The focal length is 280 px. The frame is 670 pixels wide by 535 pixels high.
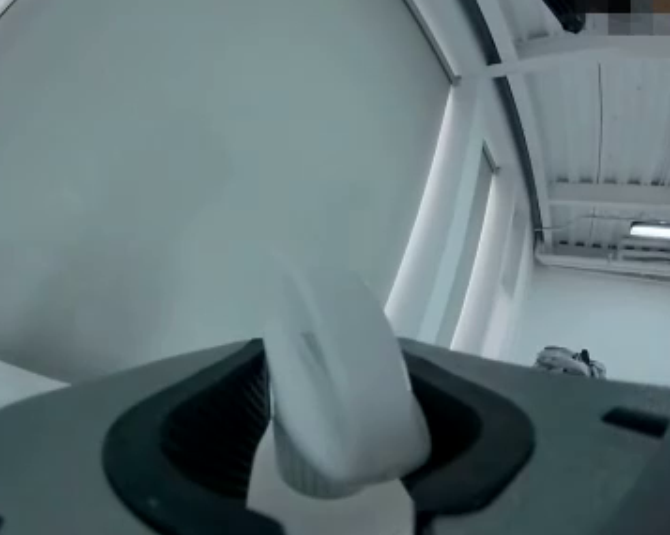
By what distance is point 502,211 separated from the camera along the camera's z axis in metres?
2.132

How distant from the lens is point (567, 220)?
10.142ft

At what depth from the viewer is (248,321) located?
812 millimetres

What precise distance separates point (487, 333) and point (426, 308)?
1136 millimetres

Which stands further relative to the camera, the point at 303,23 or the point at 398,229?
the point at 398,229

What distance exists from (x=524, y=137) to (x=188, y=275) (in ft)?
8.395

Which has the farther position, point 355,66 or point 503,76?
point 503,76

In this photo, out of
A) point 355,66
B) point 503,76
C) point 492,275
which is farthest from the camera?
point 492,275

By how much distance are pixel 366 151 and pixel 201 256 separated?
71.5 cm

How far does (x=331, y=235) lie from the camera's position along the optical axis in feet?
3.200

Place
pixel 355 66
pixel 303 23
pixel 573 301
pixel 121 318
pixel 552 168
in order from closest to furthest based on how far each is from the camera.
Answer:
pixel 121 318 → pixel 303 23 → pixel 355 66 → pixel 552 168 → pixel 573 301

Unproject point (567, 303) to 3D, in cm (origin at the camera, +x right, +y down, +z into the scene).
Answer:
(326.8, 63.8, 346.9)

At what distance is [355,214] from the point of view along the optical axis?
1.043 meters

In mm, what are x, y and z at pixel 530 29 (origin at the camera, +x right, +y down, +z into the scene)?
(1259, -1398, 1166)

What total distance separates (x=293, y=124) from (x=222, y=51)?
0.957 ft

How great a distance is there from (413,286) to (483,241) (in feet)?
4.029

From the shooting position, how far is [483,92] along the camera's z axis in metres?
1.397

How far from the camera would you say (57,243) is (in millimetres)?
425

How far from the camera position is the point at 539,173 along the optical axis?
2204 mm

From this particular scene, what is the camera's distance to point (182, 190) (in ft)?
1.935

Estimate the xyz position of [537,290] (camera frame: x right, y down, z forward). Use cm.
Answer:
(295.0, 43.4, 374.6)

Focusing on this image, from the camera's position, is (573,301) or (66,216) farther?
(573,301)

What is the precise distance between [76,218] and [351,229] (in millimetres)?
844
